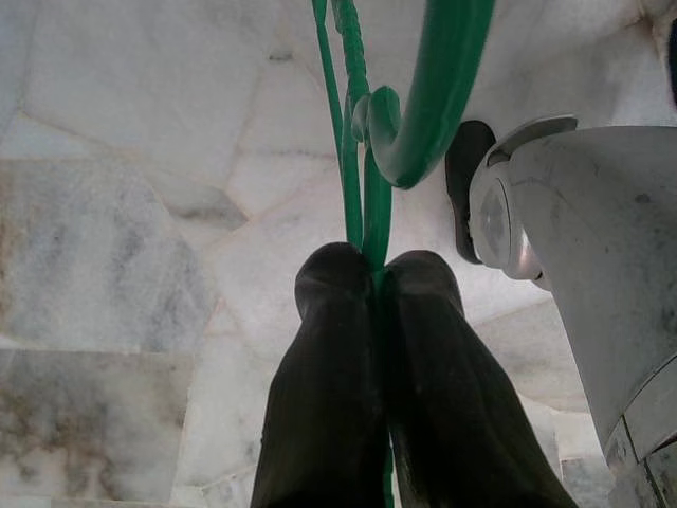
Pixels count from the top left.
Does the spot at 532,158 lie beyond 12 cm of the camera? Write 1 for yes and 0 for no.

1

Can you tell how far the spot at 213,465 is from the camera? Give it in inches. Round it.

It's 30 in away.

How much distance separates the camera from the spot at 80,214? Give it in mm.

Maybe 658 mm.

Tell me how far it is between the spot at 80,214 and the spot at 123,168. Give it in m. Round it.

My estimate is 0.11 m.

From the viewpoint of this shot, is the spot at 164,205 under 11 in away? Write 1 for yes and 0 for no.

0

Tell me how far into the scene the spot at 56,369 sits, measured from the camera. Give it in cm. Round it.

About 74 cm from the camera.

